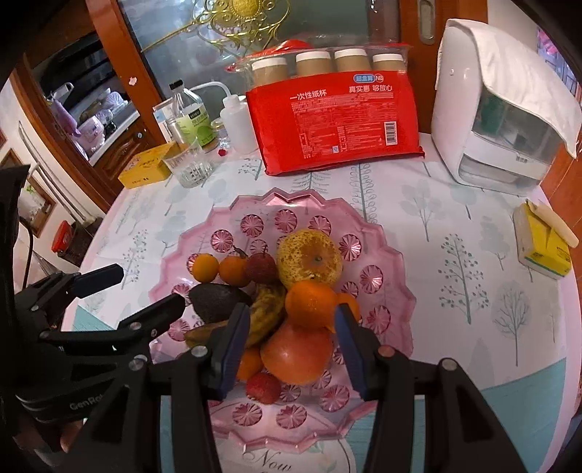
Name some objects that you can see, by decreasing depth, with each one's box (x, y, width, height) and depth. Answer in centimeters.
yellow tissue box: [118, 142, 63, 46], 43.0 cm
clear drinking glass: [163, 140, 53, 48], 38.3 cm
white pump bottle: [220, 95, 38, 59], 36.5 cm
red paper cup package: [232, 41, 192, 134], 28.1 cm
orange fruit: [191, 253, 28, 30], 23.9 cm
orange fruit: [219, 255, 31, 32], 23.7 cm
pink plastic fruit tray: [150, 188, 265, 265], 21.5 cm
dark avocado: [188, 283, 64, 40], 21.5 cm
yellow pear: [276, 229, 66, 61], 20.7 cm
orange fruit: [327, 293, 34, 40], 20.1 cm
banana: [185, 282, 101, 65], 19.9 cm
orange fruit: [236, 346, 27, 35], 19.2 cm
orange fruit: [260, 320, 74, 65], 17.5 cm
orange fruit: [285, 280, 52, 49], 16.9 cm

